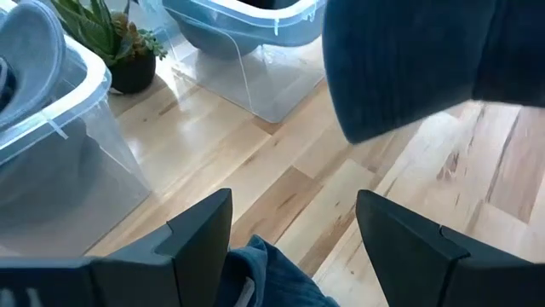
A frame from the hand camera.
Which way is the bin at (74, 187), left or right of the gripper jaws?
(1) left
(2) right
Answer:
1
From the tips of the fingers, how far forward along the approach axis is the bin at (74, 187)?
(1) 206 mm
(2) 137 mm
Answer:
2
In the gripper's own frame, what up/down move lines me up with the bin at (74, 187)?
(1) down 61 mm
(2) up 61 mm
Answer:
1
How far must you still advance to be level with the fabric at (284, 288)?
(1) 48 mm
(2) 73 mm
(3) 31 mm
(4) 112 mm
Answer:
2
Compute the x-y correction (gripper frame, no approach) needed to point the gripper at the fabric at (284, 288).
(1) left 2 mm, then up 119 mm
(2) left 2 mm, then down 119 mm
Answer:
2
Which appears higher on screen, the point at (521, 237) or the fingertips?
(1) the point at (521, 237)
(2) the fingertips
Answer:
2
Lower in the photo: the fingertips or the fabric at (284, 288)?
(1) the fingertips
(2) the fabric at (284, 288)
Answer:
2
